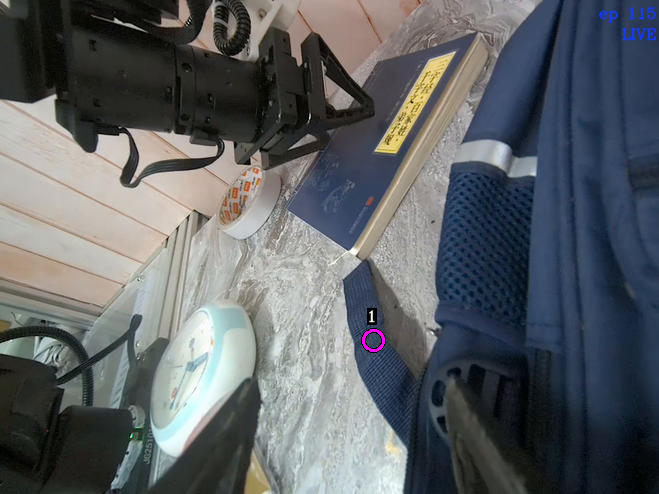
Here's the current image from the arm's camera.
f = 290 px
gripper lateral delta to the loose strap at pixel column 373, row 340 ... 1.5 cm to the right
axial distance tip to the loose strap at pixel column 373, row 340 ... 6.3 cm
